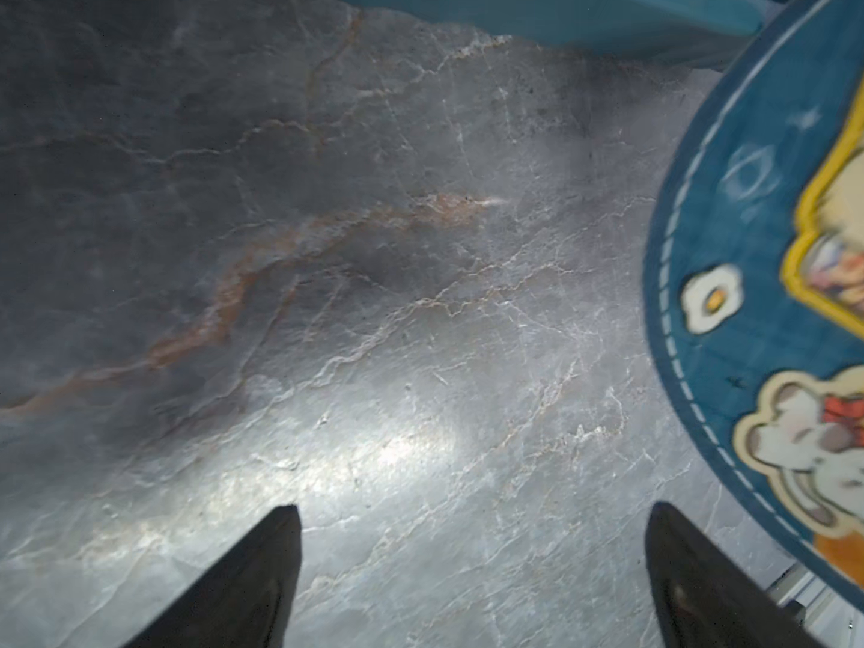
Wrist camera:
Q: left or right for the blue-and-orange coaster @ x=840, y=272
A: right
Q: Estimate the vertical offset, in the tool frame, from the end-effector axis to the blue-and-orange coaster @ x=840, y=272. [centimeters] No need to be exact. Leave out the unit. Use signs: + is up.
A: 5
Q: How far should the end effector advance along its axis to be level with the blue-and-orange coaster @ x=840, y=272, in centimeters? No need to be exact. Leave out the unit.
A: 2
